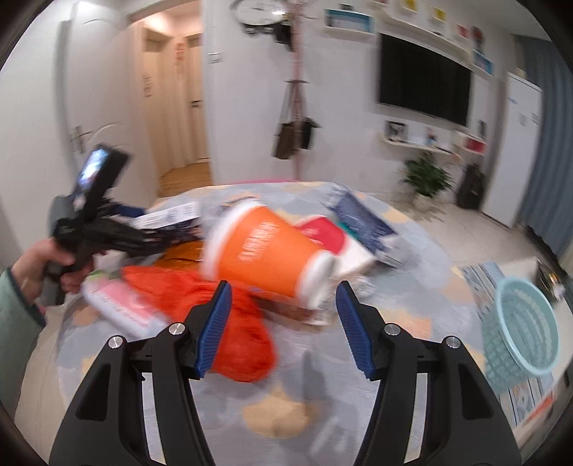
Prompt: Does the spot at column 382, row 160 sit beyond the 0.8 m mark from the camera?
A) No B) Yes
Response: B)

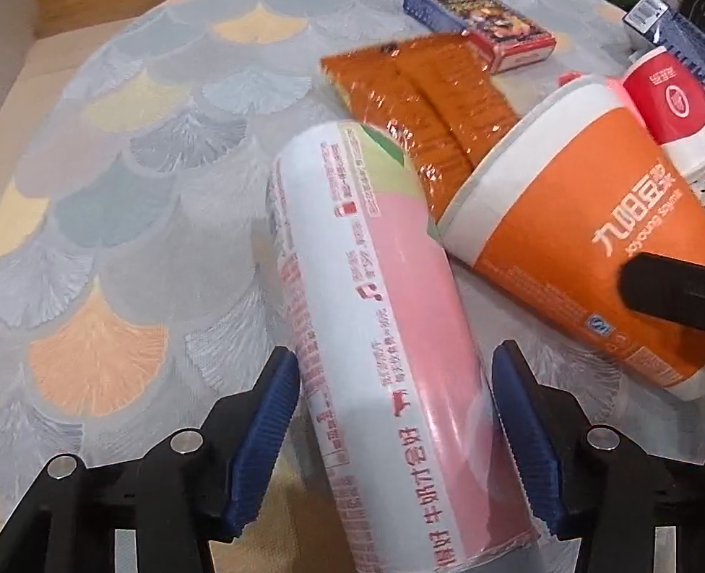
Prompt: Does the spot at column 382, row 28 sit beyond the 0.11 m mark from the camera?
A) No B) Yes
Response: B)

